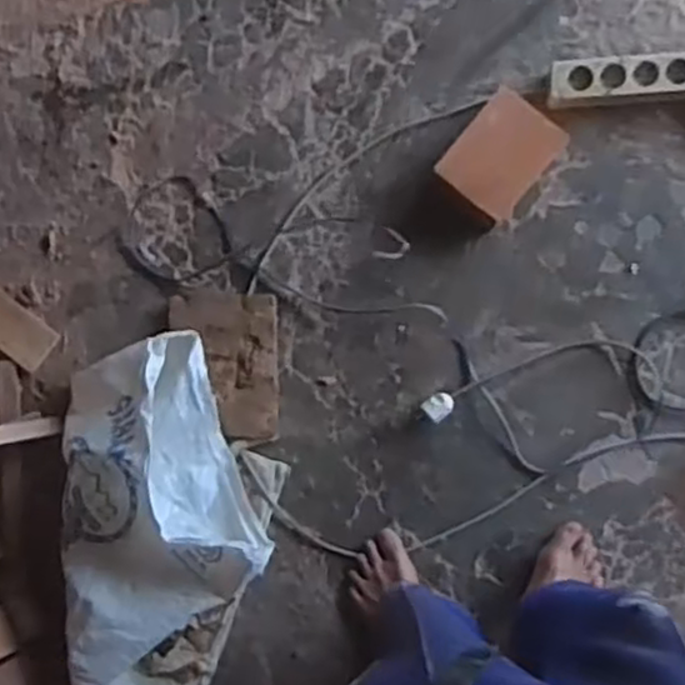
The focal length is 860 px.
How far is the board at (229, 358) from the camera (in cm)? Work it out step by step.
Opposite edges: (231, 292), (231, 440)
Physical span ≈ 23.2 cm
Span in pixels = 440 - 292 = 148 px
Distance = focal length × physical span / span in pixels = 860 × 23.2 / 148 = 134.8 cm
